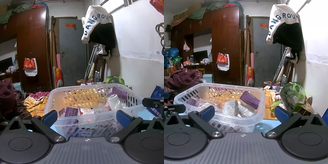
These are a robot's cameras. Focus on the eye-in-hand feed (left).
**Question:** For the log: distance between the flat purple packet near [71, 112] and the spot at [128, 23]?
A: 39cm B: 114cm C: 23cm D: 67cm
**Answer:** B

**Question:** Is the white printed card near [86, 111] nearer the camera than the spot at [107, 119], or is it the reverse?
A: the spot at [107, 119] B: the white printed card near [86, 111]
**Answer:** A

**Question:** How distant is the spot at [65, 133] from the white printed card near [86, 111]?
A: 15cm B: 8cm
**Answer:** B

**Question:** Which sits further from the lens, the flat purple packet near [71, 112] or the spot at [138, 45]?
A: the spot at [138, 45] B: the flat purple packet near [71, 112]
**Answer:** A

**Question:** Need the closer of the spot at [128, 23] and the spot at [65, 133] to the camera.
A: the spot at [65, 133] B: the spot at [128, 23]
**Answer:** A

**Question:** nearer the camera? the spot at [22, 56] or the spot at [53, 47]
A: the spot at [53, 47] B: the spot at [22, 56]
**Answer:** B

